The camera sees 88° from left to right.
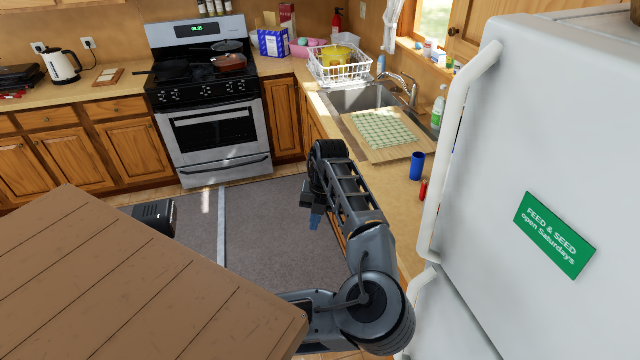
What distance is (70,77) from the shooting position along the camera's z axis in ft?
7.654

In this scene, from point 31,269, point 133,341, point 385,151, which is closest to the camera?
point 133,341

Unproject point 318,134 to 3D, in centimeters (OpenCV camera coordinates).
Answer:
(-0.9, -28.7, 208.3)

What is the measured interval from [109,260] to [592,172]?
2.066 ft

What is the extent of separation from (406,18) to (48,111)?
239.7 cm

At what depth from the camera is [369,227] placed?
539mm

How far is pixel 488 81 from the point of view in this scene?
451mm

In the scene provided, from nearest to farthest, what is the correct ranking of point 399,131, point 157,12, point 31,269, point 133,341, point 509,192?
point 133,341
point 509,192
point 31,269
point 399,131
point 157,12

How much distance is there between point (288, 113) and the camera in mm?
2644

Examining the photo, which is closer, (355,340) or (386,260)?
(355,340)

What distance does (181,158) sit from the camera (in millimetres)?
2559

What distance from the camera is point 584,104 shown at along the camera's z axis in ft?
1.076

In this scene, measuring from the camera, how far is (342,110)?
213.5cm

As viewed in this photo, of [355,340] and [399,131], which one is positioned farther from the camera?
[399,131]

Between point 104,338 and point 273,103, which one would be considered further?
point 273,103

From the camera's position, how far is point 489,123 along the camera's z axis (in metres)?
0.464

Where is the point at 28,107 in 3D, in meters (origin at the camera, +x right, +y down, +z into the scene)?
(-1.882, -0.468, 2.129)

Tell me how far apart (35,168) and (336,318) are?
2.869 m

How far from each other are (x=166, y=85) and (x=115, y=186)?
1.024 metres

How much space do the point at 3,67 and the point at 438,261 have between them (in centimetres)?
310.4

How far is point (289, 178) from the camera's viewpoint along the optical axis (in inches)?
112.32

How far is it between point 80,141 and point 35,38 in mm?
857

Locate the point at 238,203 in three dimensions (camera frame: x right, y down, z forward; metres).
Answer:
(-0.650, 0.187, 2.629)
